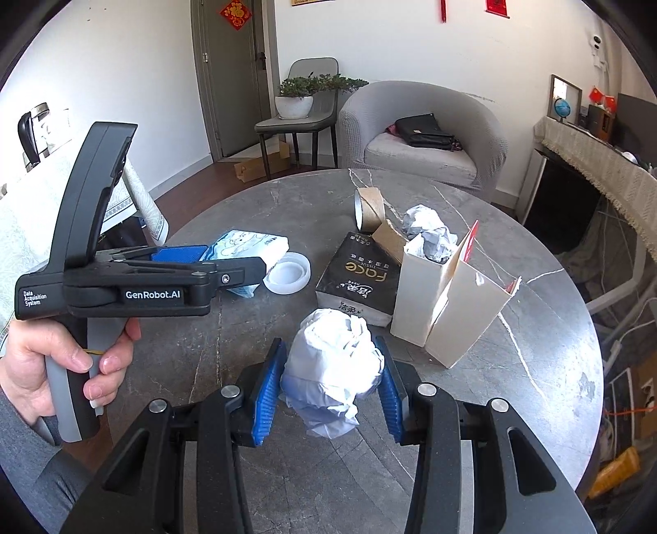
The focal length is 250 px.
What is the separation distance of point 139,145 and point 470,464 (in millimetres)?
2280

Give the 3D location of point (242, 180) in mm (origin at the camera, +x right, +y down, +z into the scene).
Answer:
(-616, -695, 1654)

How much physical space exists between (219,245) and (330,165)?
1.70m

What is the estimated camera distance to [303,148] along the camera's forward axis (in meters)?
1.67

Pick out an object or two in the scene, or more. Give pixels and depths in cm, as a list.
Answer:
- round table (534, 370): 13.1 cm
- crumpled paper ball (335, 362): 8.1 cm
- black pack (361, 279): 17.4 cm

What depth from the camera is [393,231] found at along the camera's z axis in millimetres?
183

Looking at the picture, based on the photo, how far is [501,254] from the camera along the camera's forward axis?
22.3 centimetres

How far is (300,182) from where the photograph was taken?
0.34 m

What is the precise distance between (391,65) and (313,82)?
1.621 ft

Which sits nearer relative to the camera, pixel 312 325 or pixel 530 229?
pixel 312 325

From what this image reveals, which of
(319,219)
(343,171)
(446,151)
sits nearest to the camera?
(319,219)

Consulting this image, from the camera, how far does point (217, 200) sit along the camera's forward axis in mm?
1476

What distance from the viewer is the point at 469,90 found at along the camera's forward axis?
974 millimetres

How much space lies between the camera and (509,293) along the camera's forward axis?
0.09 m

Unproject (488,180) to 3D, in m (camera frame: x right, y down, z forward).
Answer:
(0.646, -0.387, 0.809)

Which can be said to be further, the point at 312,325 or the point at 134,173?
the point at 134,173

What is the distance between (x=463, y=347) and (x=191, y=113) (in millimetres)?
2474

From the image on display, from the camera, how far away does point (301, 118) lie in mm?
1227
